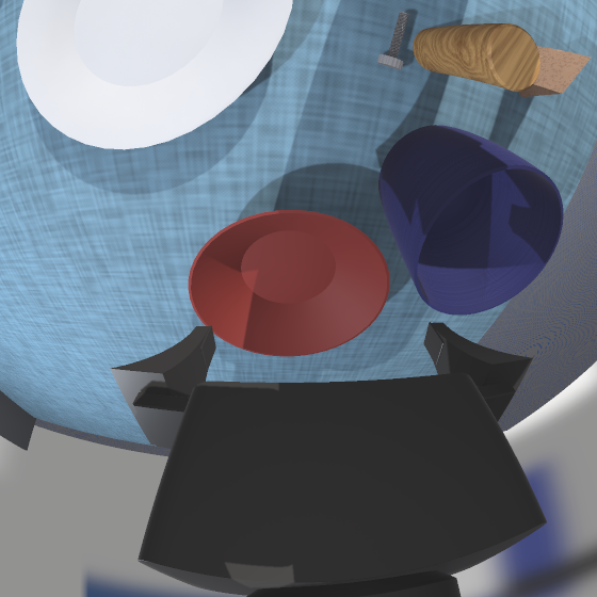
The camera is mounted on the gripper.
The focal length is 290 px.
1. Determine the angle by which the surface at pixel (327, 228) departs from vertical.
45°
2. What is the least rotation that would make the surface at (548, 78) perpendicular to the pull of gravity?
90°
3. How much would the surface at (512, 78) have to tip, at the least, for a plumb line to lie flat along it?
90°
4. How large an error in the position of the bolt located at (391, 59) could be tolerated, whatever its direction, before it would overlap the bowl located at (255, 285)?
9.6 centimetres
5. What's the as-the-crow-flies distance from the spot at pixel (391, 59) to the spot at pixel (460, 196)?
11.4 centimetres
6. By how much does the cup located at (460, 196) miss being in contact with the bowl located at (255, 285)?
1.2 centimetres
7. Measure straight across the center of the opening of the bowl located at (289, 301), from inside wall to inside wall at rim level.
14.5 centimetres
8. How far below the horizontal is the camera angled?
44°
